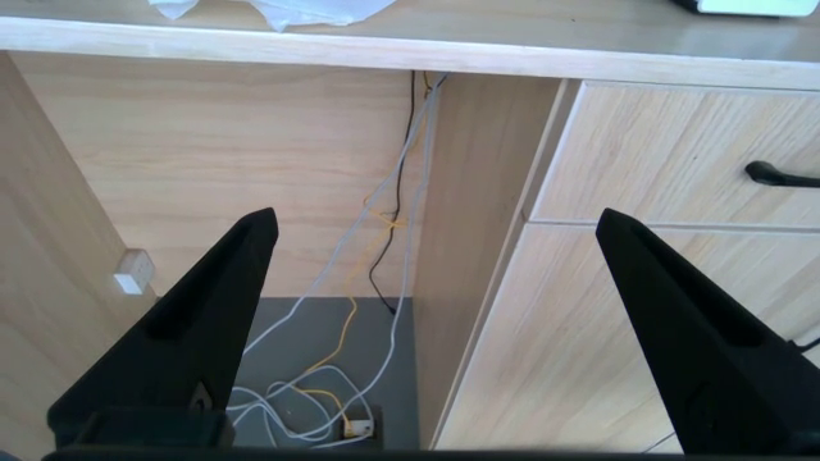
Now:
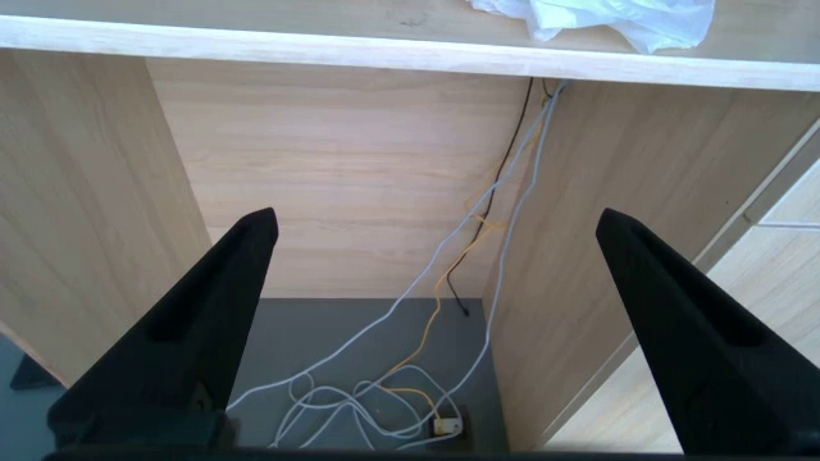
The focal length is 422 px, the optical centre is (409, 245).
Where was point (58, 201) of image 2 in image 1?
out of view
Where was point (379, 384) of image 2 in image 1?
[294, 385]
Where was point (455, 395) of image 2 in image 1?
[367, 396]
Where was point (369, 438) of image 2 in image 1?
[276, 440]
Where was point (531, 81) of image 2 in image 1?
[412, 73]
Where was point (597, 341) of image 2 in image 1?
[457, 343]
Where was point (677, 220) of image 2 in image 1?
[492, 217]
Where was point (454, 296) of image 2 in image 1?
[377, 295]
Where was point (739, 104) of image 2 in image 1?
[521, 91]
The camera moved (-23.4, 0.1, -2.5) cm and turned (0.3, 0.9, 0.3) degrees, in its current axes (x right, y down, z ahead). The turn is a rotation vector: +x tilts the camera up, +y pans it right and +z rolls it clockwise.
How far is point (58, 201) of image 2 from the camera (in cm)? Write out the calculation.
In image 1: out of view, so can't triangulate
Depth by eye ~ 56.7 cm
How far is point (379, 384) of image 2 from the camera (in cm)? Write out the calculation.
In image 1: (294, 385)
Lens distortion: small
Without the rotation = (294, 385) rotated by (-0.3, -0.9, -0.3) degrees = (287, 389)
Parallax in x = 287 - 379 = -92 px
Pixels from centre = 287 - 409 = -122 px
Depth = (focal length * move right - pixels from centre * move ahead) / parallax = (422 * (-23.4) - (-122) * (-2.5)) / (-92) = (-9874.8 - 305) / (-92) = -10179.8 / (-92) = 110.6 cm
